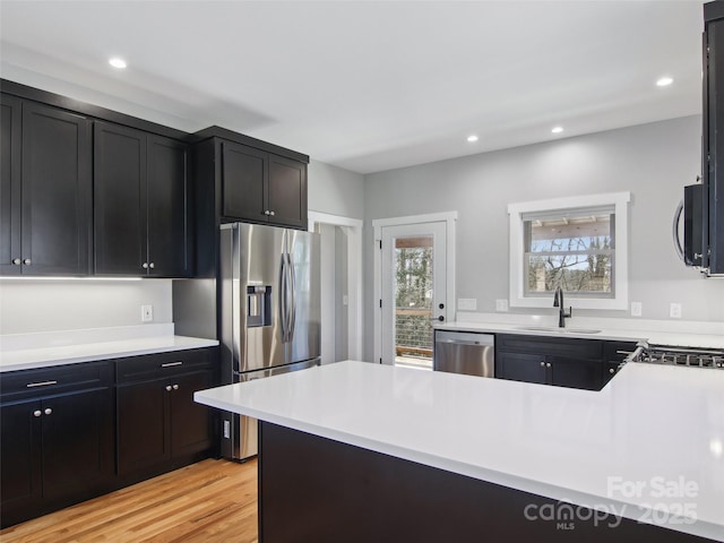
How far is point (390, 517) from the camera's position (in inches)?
50.1

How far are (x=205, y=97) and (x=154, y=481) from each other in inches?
105

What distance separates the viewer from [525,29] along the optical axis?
2363 mm

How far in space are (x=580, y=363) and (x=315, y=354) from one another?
208cm

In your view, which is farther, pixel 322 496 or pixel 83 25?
pixel 83 25

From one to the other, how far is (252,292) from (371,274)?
7.08 ft

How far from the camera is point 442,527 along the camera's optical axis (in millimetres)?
1176

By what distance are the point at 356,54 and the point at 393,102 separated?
751 millimetres

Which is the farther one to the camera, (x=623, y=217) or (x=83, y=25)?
(x=623, y=217)

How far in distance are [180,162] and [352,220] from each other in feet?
7.32

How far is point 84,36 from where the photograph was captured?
7.88 feet

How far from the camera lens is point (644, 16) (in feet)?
7.41

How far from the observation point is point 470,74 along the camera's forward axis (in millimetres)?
2865

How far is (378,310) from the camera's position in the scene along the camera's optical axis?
523 cm

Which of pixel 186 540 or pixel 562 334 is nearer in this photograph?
pixel 186 540

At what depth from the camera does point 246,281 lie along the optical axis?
3.27 m

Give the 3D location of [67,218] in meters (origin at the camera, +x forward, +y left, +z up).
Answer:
(2.76, 1.83, 0.33)

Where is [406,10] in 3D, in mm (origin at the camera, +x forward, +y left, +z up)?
(2191, -220, 1283)

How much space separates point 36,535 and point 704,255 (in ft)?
10.9

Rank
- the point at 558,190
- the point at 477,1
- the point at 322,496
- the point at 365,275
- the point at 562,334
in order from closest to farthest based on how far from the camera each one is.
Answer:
the point at 322,496 → the point at 477,1 → the point at 562,334 → the point at 558,190 → the point at 365,275

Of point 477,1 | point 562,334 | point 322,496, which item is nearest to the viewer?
point 322,496

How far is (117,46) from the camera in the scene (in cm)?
251

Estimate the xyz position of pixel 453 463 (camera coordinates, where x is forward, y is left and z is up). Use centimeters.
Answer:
(100, -20, -43)
